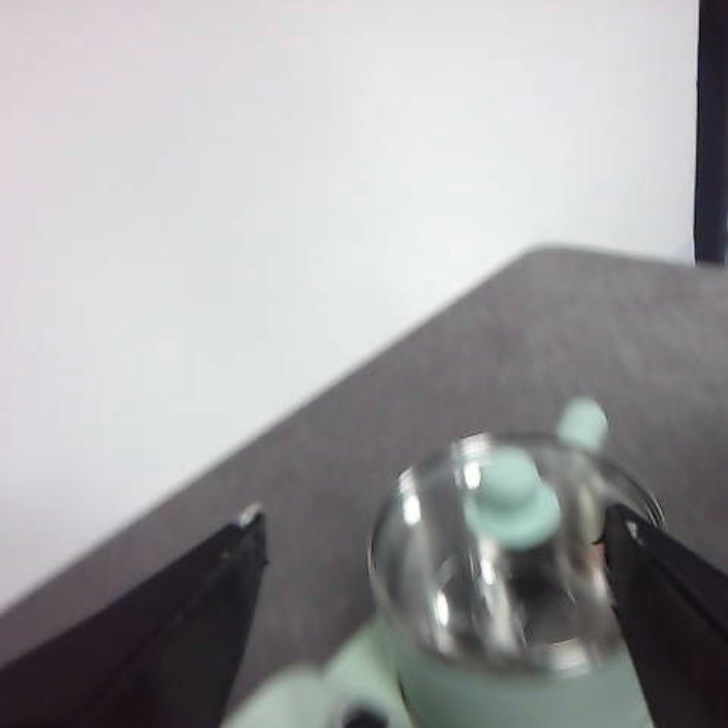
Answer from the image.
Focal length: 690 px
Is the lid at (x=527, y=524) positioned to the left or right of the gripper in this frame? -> Right.
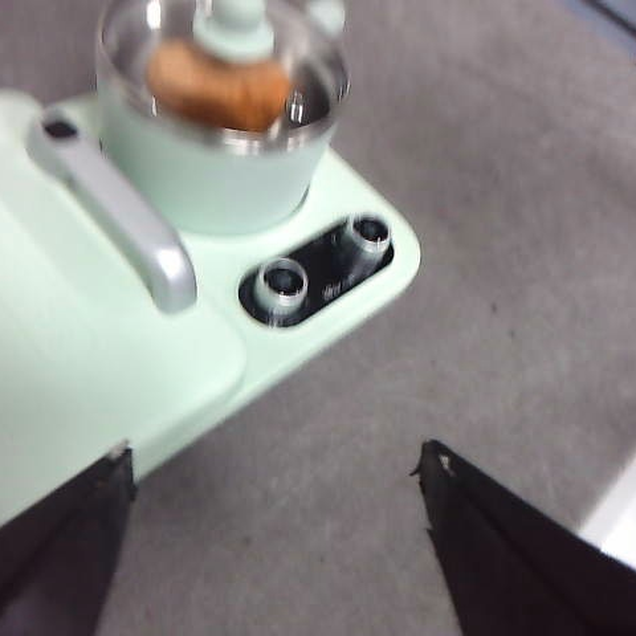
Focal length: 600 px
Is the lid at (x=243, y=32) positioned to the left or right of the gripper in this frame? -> Left.
